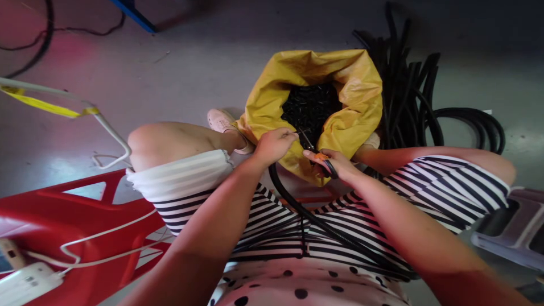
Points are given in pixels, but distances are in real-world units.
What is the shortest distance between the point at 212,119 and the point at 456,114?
3.381 feet

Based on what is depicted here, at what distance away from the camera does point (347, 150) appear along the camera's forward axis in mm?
639

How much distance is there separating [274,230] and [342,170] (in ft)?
0.668

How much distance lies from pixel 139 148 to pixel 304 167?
0.386 m

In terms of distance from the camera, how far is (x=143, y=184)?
304 mm

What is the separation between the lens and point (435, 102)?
69.6 centimetres

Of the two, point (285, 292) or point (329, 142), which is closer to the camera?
point (285, 292)

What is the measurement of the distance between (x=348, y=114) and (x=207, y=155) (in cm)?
44.9

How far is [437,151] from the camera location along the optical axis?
347 mm

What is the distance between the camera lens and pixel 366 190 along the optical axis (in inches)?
12.00

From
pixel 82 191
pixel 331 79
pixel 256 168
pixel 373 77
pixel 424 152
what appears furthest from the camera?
pixel 82 191

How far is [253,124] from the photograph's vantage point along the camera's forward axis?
1.689ft

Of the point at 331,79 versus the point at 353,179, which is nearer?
the point at 353,179

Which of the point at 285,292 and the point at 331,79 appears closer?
the point at 285,292

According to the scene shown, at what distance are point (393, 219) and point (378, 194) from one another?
56mm

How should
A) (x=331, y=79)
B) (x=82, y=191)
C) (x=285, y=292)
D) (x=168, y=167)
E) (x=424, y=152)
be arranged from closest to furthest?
(x=285, y=292) < (x=168, y=167) < (x=424, y=152) < (x=331, y=79) < (x=82, y=191)

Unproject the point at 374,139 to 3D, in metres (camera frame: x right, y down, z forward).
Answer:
(0.405, -0.068, 0.678)

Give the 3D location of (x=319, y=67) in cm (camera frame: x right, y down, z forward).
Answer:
(15.3, -35.1, 59.0)

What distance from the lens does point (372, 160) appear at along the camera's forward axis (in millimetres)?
535

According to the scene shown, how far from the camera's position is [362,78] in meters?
0.517

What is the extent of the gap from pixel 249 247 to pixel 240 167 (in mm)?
188

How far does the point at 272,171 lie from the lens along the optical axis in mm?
376

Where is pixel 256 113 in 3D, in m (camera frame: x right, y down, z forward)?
(-0.044, -0.152, 0.566)
